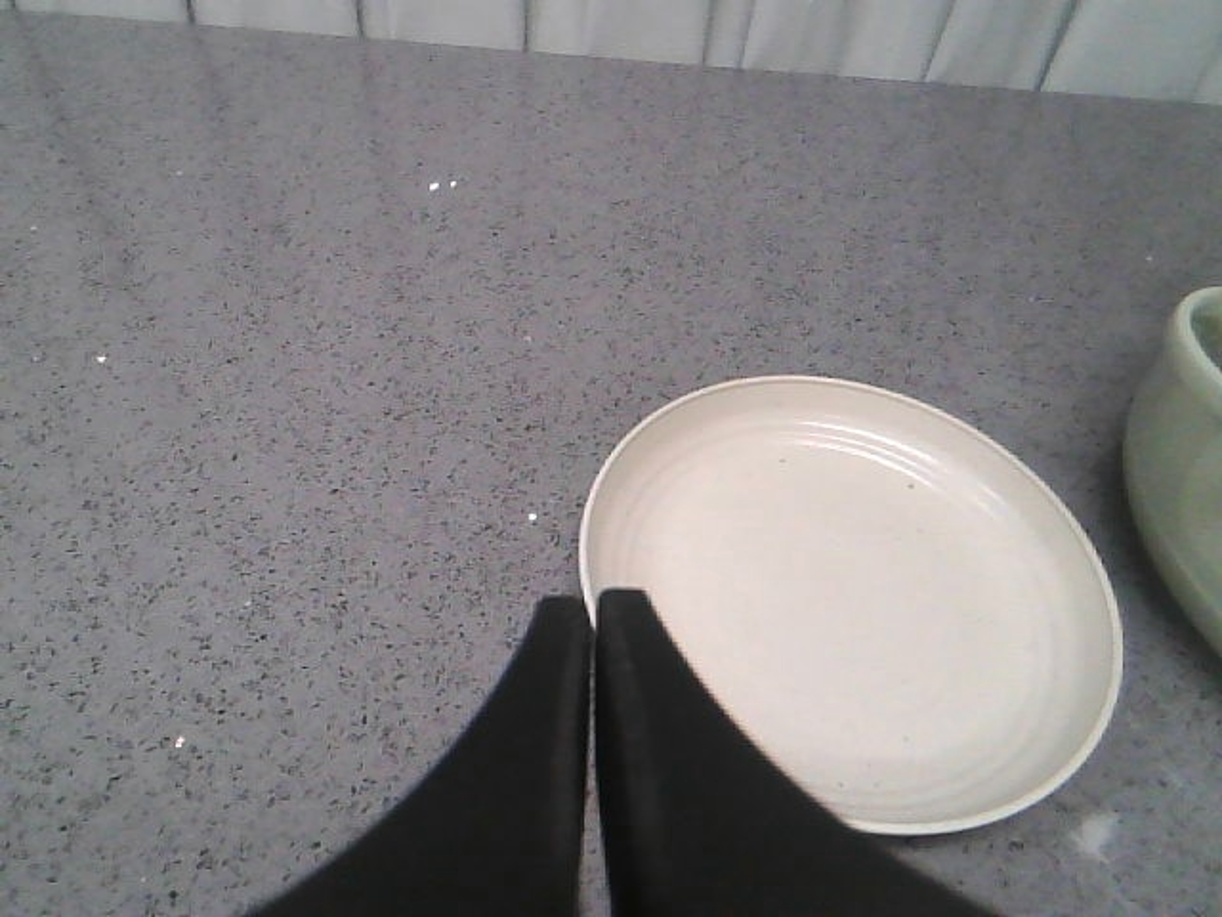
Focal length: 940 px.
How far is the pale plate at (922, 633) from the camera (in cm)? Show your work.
True size ≈ 19.6 cm
Endpoints: (659, 411), (1078, 765)
Apparent size = sqrt((1078 - 659)^2 + (765 - 411)^2) = 549 px
Distance = focal length * true size / apparent size = 940 * 19.6 / 549 = 33.6 cm
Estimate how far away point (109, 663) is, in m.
0.342
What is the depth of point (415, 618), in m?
0.361
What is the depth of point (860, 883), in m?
0.060
